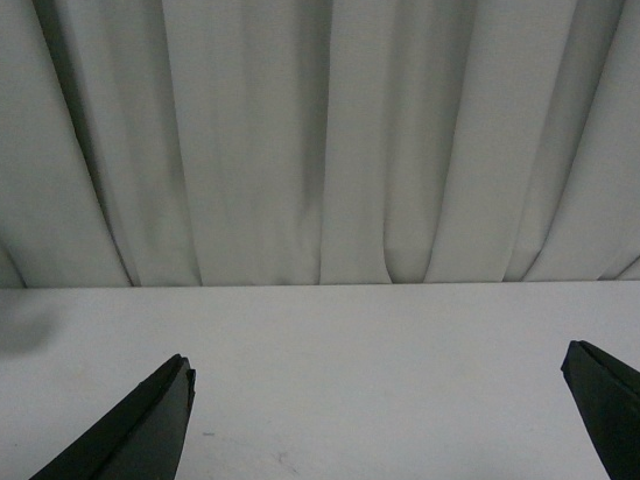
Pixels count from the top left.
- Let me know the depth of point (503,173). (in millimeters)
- Roughly 472 mm.
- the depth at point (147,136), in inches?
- Roughly 18.4 in.
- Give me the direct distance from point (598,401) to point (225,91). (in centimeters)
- Roughly 40.3 cm.
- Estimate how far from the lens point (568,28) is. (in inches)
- Roughly 15.6 in.
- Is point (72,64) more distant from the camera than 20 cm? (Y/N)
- Y.
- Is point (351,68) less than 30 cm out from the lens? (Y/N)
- N.
